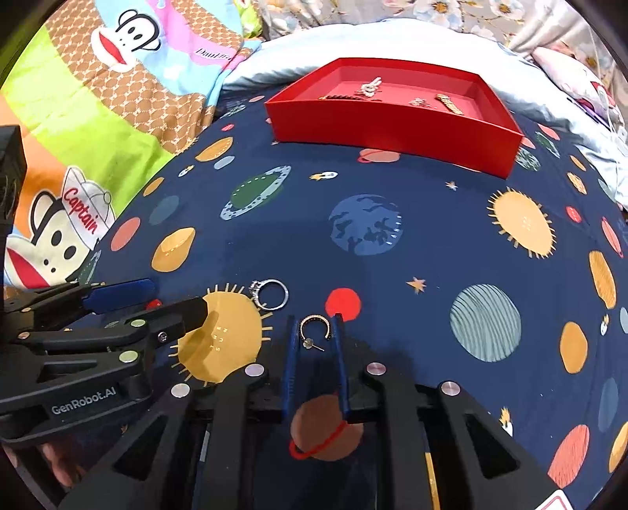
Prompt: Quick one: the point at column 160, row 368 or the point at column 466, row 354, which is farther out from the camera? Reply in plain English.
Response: Probably the point at column 160, row 368.

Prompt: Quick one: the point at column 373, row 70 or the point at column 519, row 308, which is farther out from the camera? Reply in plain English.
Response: Probably the point at column 373, row 70.

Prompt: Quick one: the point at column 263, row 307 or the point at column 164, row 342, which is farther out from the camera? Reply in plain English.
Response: Probably the point at column 263, row 307.

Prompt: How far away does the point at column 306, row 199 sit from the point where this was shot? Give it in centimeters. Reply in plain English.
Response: Roughly 18.3 centimeters.

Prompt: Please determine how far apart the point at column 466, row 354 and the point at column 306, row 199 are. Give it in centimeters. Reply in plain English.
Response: 15.3 centimeters

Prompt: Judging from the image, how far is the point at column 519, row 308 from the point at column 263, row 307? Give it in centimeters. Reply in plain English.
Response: It comes to 15.8 centimeters.

